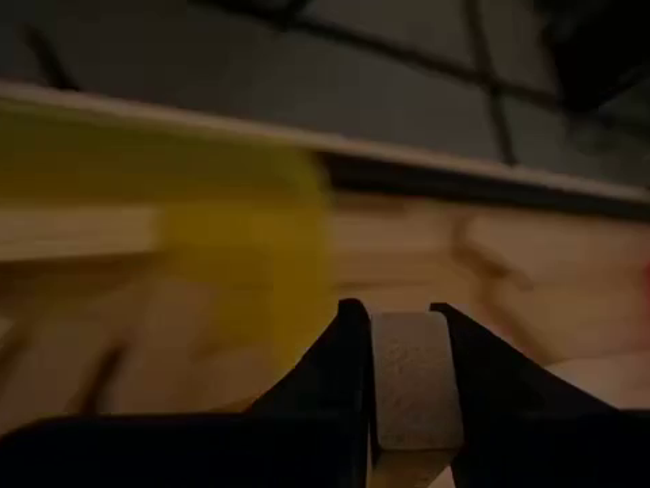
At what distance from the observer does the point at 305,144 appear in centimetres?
27.8

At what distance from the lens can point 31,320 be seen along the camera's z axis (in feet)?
0.586

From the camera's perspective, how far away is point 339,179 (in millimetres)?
288

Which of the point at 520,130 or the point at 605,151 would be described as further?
the point at 605,151

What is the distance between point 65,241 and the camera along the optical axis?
0.202 meters

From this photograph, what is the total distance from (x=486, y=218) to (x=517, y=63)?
2.102 meters

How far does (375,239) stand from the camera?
29.5cm

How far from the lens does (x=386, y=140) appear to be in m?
1.513

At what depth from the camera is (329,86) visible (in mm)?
1487

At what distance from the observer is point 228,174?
8.91 inches

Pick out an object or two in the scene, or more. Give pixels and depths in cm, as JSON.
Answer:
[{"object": "tan wooden block", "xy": [410, 380], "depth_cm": 7.8}]

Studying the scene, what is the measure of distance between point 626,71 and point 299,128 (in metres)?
1.646

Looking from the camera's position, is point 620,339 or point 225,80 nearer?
point 620,339

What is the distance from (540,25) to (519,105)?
71.1 centimetres

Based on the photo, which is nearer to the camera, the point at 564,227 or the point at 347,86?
the point at 564,227

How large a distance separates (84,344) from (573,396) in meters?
0.177

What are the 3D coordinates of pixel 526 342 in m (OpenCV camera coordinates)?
(0.154, 0.075, 0.322)

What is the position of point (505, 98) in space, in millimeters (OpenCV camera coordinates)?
(824, -663, 1931)
